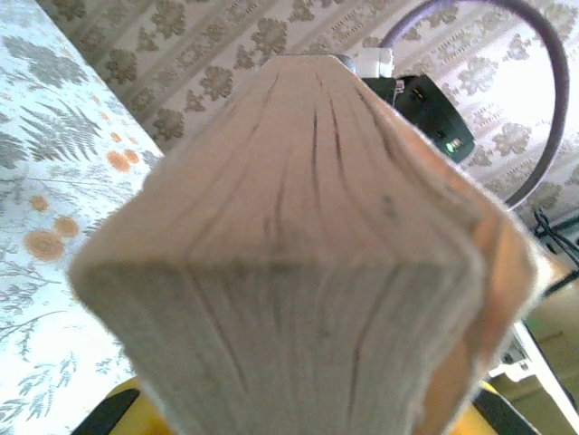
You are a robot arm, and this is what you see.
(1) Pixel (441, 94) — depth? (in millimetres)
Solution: ~213 mm.
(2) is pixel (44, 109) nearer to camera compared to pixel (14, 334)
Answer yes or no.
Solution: No.
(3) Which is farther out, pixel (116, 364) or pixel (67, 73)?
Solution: Pixel (67, 73).
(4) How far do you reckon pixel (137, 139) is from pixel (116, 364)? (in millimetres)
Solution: ~414 mm.
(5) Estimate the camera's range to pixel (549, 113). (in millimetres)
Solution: ~656 mm.
